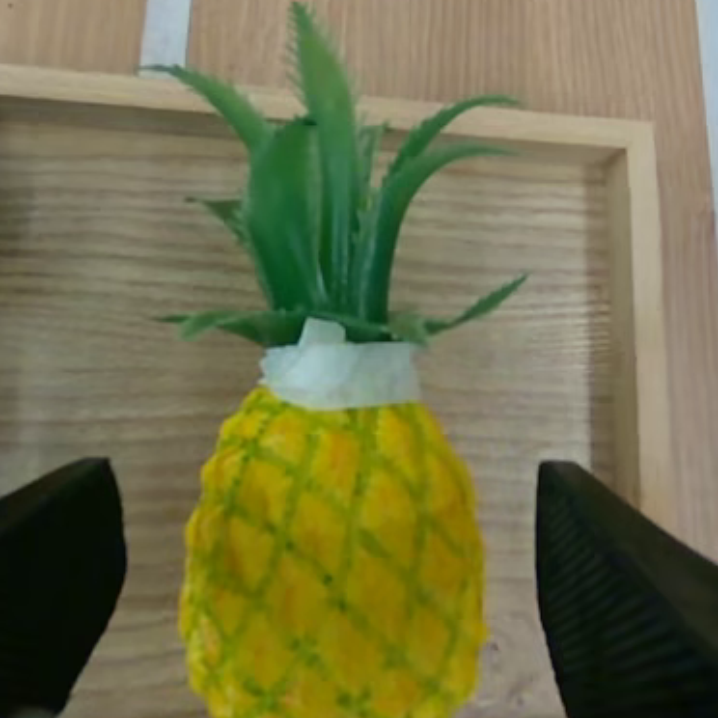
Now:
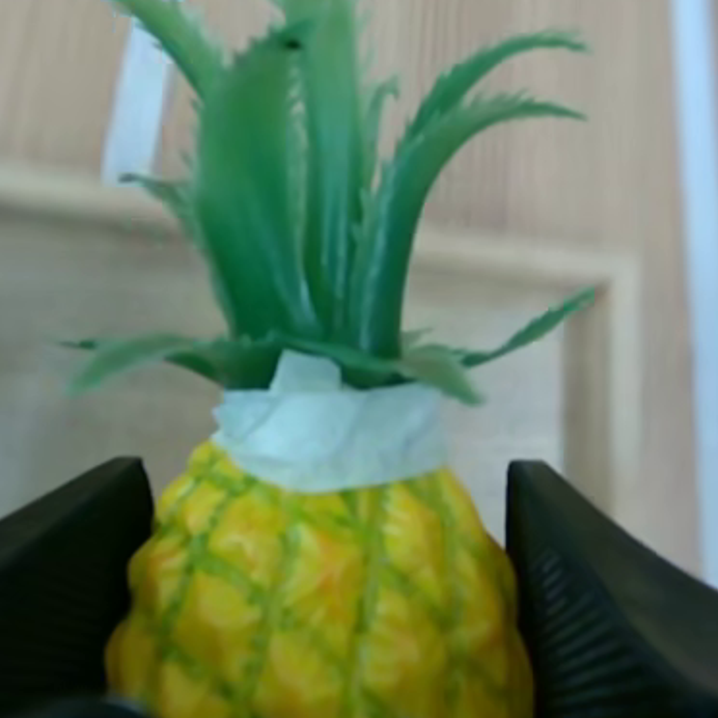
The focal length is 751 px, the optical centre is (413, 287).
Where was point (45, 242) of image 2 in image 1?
[95, 138]
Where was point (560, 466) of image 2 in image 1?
[588, 320]
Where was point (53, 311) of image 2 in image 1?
[108, 201]
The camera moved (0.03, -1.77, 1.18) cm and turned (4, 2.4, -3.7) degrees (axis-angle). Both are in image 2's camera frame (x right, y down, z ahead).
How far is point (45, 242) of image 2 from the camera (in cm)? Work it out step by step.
Match in image 1: (95, 138)
Lens distortion: small
Without the rotation = (95, 138) rotated by (-4, -2.4, 3.7) degrees = (70, 168)
Parallax in y = 168 − 242 = -74 px
Pixels from centre = 168 − 287 = -119 px
Depth = (focal length × move down − pixels from centre × move ahead) ÷ parallax = (751 × (-1.77) − (-119) × 1.18) ÷ (-74) = (-1329.27 − (-140.42)) ÷ (-74) = -1188.85 ÷ (-74) = 16.1 cm
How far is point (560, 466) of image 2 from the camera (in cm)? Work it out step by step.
Match in image 1: (588, 320)
Lens distortion: small
Without the rotation = (588, 320) rotated by (-4, -2.4, 3.7) degrees = (552, 382)
Parallax in y = 382 − 466 = -84 px
Pixels from centre = 382 − 287 = 95 px
Depth = (focal length × move down − pixels from centre × move ahead) ÷ parallax = (751 × (-1.77) − 95 × 1.18) ÷ (-84) = (-1329.27 − 112.1) ÷ (-84) = -1441.37 ÷ (-84) = 17.2 cm
